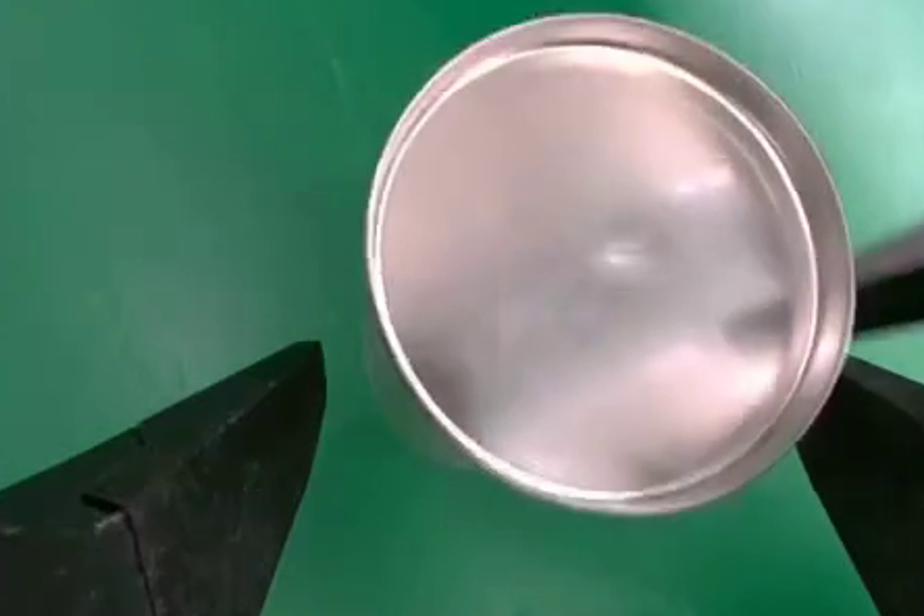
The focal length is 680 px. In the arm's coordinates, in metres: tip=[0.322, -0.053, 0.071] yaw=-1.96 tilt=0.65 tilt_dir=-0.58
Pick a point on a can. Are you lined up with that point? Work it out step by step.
Can: pixel (608, 350)
Spot straight below the gripper: (568, 382)
Gap right in the picture: about 0.000 m
Gap up in the picture: about 0.002 m
Picture right, in the arm's axes = (cos(yaw), sin(yaw)) = (cos(-1.96), sin(-1.96)) = (-0.379, -0.925)
Picture up, in the arm's axes = (-sin(yaw), cos(yaw)) = (0.925, -0.379)
Move = gap right * picture right + gap up * picture up = 0.000 * (-0.379, -0.925) + 0.002 * (0.925, -0.379) = (0.002, -0.001) m
Target = tip + move = (0.322, -0.053) + (0.002, -0.001) = (0.324, -0.054) m
Length of the move = sqrt(0.002^2 + (-0.001)^2) = 0.002 m
Lined up (within 0.02 m)? 0.002 < 0.02, so yes
